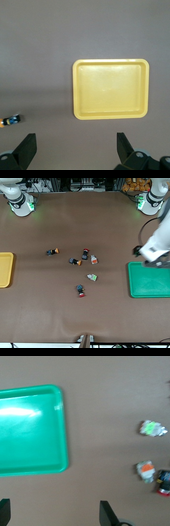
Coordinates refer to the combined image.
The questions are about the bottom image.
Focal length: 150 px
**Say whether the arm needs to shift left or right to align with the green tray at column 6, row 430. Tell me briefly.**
Left, I think.

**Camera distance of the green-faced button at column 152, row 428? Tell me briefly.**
Roughly 41.6 centimeters from the viewpoint.

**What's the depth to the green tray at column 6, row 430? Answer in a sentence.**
I'd say 45.8 centimeters.

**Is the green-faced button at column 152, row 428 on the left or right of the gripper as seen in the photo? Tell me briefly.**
Right, no doubt.

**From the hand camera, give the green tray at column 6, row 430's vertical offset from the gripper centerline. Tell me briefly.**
Estimate: 10.0 centimeters up.

